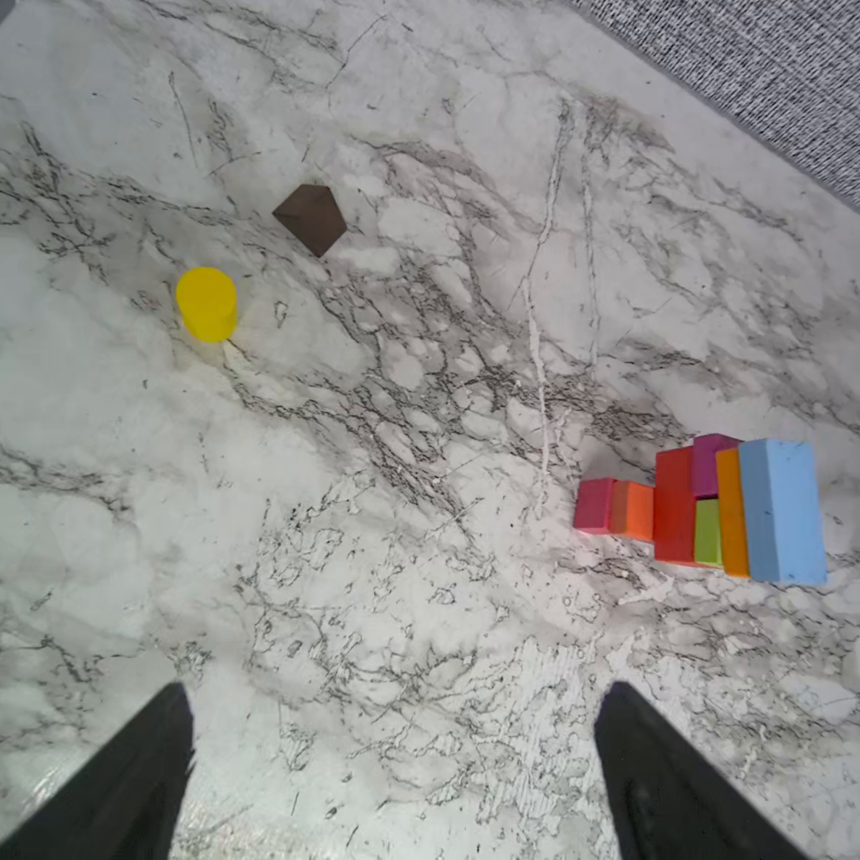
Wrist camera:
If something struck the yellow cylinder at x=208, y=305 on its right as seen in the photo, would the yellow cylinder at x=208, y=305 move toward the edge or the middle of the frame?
The edge.
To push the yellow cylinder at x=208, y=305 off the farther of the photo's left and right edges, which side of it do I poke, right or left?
Left.
